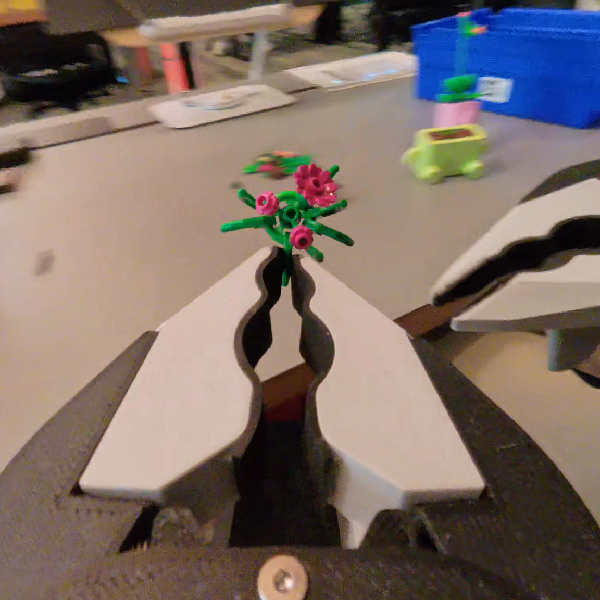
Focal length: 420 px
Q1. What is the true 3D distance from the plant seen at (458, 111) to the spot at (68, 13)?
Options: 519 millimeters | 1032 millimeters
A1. 519 millimeters

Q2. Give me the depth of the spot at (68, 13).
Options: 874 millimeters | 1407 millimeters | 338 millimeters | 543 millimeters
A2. 543 millimeters

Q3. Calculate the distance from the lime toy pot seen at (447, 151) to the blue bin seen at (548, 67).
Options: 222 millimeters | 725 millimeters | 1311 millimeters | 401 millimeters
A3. 222 millimeters

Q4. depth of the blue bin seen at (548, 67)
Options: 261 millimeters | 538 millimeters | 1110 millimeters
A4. 538 millimeters

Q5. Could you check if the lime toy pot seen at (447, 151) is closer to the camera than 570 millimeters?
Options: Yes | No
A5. Yes

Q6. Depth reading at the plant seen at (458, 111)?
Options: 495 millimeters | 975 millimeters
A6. 495 millimeters

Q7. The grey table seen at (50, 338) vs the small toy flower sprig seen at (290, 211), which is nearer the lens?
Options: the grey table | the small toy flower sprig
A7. the small toy flower sprig

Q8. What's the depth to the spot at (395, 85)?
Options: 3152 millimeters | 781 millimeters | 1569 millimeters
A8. 781 millimeters

